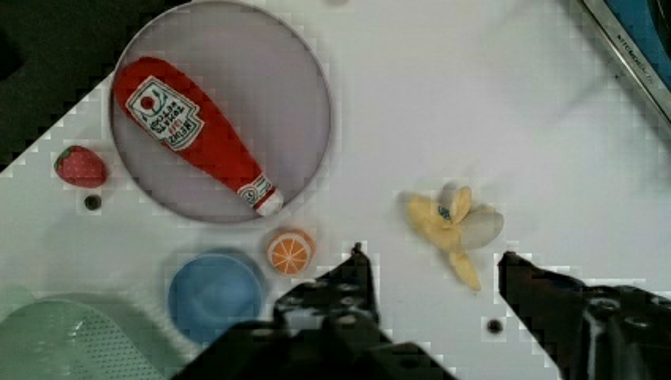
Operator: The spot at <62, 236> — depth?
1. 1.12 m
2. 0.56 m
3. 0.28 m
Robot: 2
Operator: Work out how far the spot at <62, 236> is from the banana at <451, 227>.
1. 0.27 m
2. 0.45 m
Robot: 2
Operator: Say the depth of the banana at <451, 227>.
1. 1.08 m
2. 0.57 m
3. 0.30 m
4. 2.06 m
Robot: 2
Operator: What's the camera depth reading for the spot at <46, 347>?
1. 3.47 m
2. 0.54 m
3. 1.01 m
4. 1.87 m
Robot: 2
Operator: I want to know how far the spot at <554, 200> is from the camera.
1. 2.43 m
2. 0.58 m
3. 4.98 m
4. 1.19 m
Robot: 2
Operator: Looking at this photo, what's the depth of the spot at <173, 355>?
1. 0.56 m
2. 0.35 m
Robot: 1
